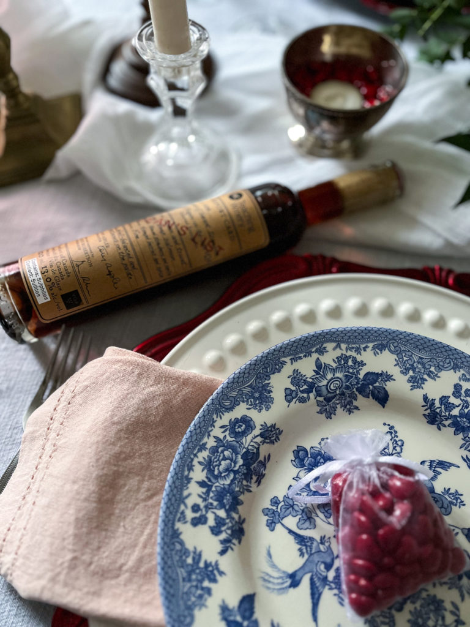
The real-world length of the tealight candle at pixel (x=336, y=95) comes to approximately 1.4 inches.
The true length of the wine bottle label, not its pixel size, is 5.6 inches.
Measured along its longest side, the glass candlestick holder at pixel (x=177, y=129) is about 4.9 inches.
